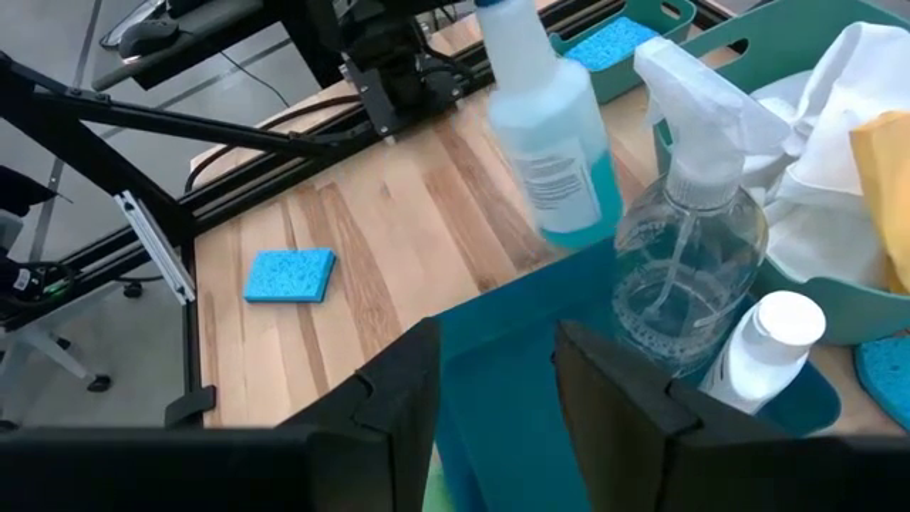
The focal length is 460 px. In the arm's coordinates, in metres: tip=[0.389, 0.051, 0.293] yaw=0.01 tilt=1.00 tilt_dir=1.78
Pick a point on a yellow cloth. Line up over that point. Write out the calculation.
Yellow cloth: pixel (879, 140)
Spot straight below the gripper: (584, 501)
Offset right in the picture ≈ 0.227 m
Offset up in the picture ≈ 0.190 m
Picture right, in the arm's axes = (cos(yaw), sin(yaw)) = (cos(0.01), sin(0.01)) = (1.000, 0.010)
Picture up, in the arm's axes = (-sin(yaw), cos(yaw)) = (-0.010, 1.000)
Move = offset right * picture right + offset up * picture up = 0.227 * (1.000, 0.010) + 0.190 * (-0.010, 1.000) = (0.225, 0.192) m
New position = tip + move = (0.389, 0.051) + (0.225, 0.192) = (0.614, 0.243) m
Length of the move = sqrt(0.225^2 + 0.192^2) = 0.296 m
Already lined up (within 0.02 m)? 0.296 >= 0.02, so no
